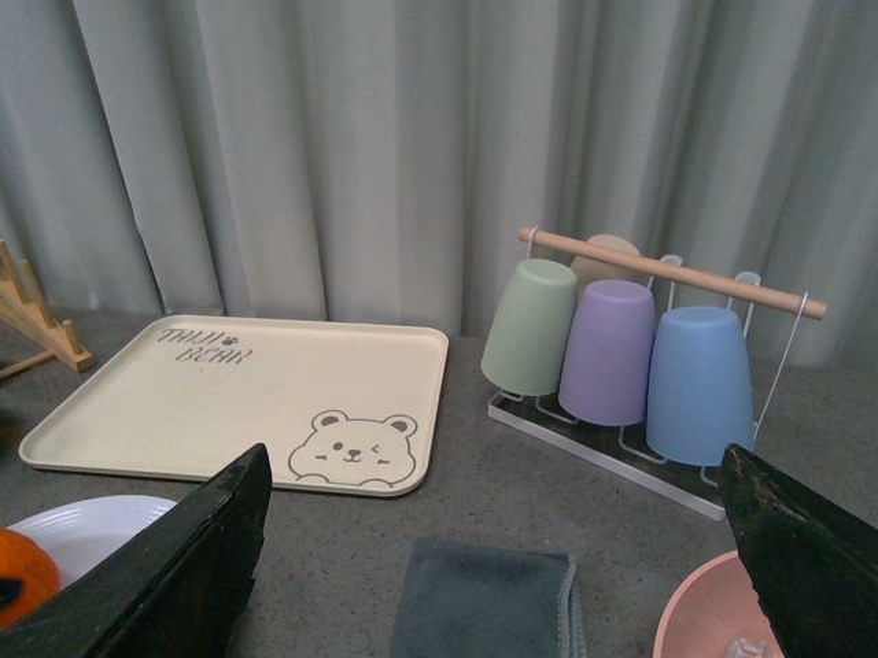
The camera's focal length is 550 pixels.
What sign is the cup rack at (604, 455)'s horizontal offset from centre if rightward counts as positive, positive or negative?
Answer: positive
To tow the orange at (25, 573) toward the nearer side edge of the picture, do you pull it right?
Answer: no
